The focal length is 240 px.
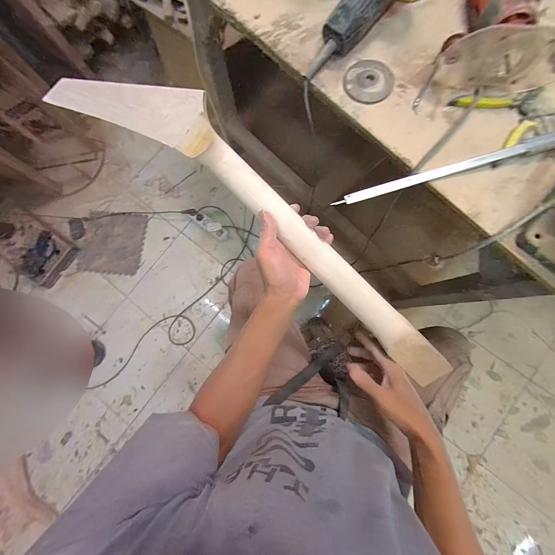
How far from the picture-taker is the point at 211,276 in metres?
1.12

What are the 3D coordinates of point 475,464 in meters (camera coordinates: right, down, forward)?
(0.764, 0.720, 0.917)

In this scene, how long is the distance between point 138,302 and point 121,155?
0.75m

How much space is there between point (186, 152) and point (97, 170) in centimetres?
126.1

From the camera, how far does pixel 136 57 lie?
1259 mm

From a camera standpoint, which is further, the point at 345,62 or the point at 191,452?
the point at 345,62

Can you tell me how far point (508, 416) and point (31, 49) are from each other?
9.423ft

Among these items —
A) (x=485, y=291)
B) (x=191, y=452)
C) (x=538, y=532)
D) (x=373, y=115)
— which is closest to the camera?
(x=191, y=452)

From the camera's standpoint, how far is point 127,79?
50.76 inches

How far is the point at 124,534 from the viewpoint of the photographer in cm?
16.0

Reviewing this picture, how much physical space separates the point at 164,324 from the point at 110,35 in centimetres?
142.8

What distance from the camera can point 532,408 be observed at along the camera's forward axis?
92.4 centimetres

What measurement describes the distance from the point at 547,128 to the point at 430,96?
0.19m

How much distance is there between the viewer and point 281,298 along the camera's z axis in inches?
12.80

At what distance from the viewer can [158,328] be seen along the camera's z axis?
1.08 m

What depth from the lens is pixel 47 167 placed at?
3.710 ft

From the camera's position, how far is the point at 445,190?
1.297 ft

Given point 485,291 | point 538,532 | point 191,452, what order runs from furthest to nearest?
1. point 538,532
2. point 485,291
3. point 191,452

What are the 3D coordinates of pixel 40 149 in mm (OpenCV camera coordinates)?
(-1072, -577, 1074)

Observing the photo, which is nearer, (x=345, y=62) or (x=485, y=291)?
(x=345, y=62)

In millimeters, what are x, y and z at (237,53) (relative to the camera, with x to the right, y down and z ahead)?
(-163, -924, 980)

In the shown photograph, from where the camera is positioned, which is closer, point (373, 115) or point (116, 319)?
point (373, 115)

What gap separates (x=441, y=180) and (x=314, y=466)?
0.46m
